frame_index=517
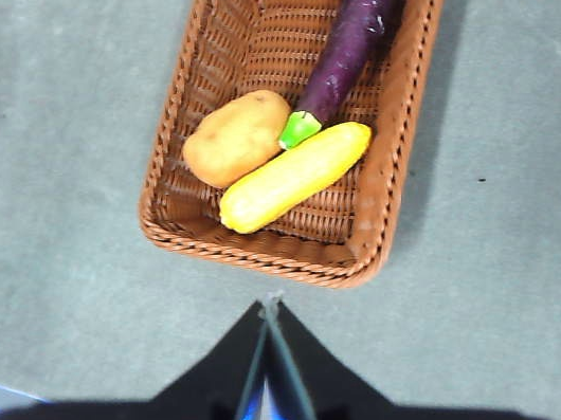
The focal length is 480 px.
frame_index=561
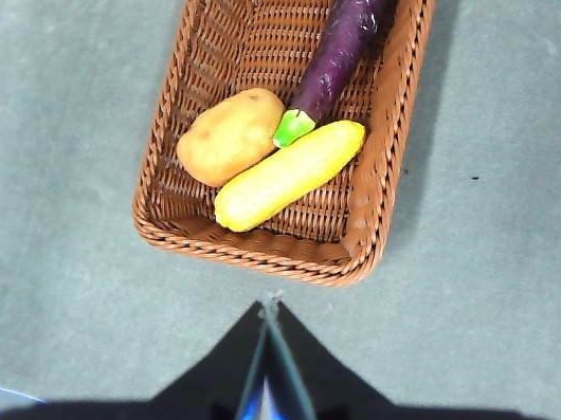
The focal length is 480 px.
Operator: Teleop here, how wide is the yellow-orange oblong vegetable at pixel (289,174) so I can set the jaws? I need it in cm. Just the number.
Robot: 3.9
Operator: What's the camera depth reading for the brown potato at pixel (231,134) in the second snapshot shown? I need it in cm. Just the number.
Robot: 35.1
